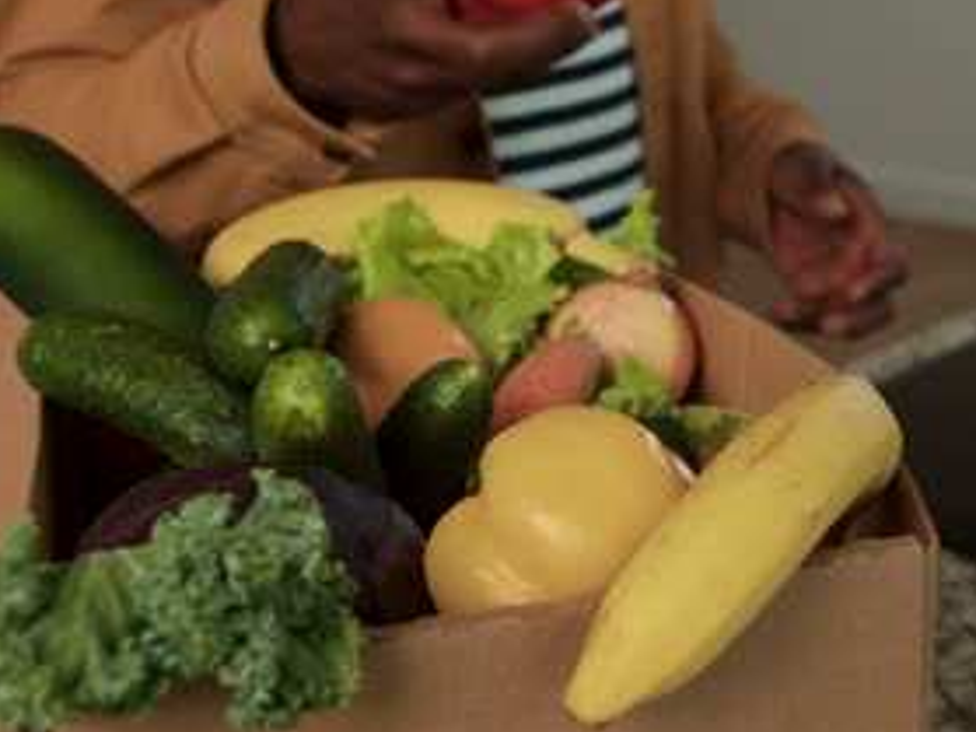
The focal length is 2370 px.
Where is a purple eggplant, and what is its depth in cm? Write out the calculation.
Position in the image: (344, 513)
Edge pixels: (127, 492), (421, 558)
Span in pixels = √((421 - 127)² + (558 - 492)²) = 301 px
Physical span ≈ 11.8 cm
Distance from the camera = focal length × physical span / span in pixels = 2370 × 11.8 / 301 = 92.9 cm
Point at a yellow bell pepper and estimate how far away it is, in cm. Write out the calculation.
Position in the image: (550, 509)
Edge pixels: (432, 590), (659, 443)
Span in pixels = √((659 - 432)² + (590 - 443)²) = 270 px
Physical span ≈ 10.5 cm
Distance from the camera = focal length × physical span / span in pixels = 2370 × 10.5 / 270 = 92.2 cm
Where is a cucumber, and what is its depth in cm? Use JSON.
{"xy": [57, 232], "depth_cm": 118.5}
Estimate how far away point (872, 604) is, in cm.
89.5
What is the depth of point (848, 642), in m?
0.90
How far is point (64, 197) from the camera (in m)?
1.20
